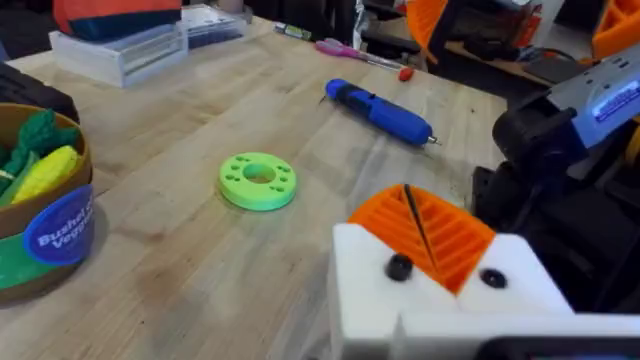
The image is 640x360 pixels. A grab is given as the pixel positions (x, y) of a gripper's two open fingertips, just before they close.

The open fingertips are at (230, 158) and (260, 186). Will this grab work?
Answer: Yes

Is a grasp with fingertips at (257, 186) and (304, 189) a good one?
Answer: Yes

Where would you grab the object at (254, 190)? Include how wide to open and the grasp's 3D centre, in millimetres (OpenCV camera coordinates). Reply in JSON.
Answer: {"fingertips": [[259, 179], [265, 225]], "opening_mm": 76, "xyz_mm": [-61, 19, 406]}

